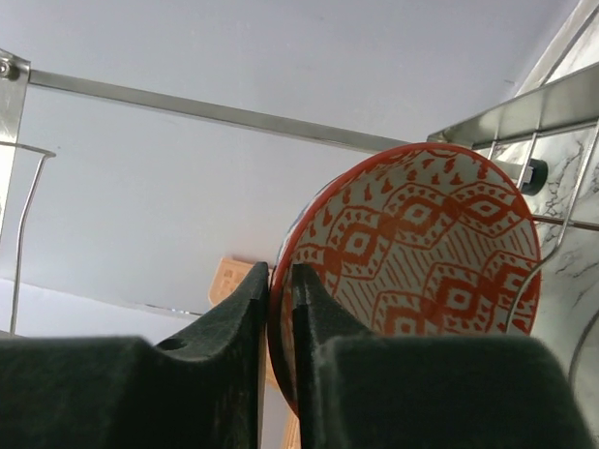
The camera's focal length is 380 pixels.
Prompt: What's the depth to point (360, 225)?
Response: approximately 0.159 m

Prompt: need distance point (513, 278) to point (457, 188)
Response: approximately 0.049 m

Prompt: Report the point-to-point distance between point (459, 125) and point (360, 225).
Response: approximately 0.095 m

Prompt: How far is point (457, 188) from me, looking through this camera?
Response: approximately 0.156 m

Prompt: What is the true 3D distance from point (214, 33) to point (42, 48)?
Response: approximately 0.187 m

